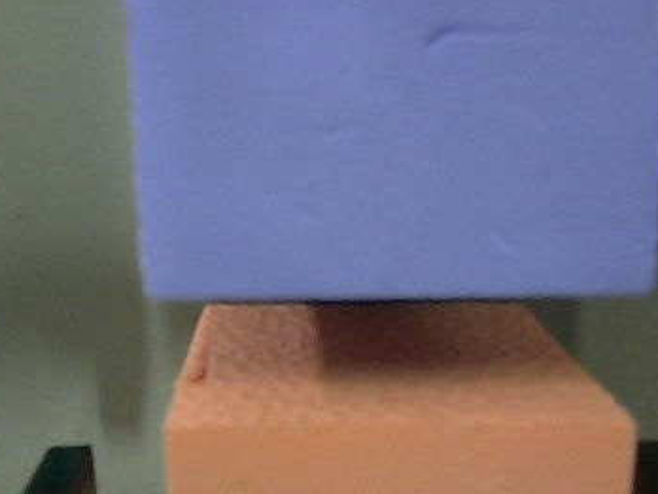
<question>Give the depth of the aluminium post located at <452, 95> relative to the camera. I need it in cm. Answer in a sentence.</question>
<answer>This photo doesn't show any aluminium post.</answer>
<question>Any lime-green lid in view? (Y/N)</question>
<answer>N</answer>
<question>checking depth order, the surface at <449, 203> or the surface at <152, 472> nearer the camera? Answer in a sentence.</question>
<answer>Pretty sure it's the surface at <449, 203>.</answer>
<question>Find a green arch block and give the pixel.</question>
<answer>I'd need a view that shows the green arch block, and this one doesn't.</answer>
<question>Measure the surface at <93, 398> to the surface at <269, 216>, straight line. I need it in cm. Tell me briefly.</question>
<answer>Around 8.3 cm, point to point.</answer>
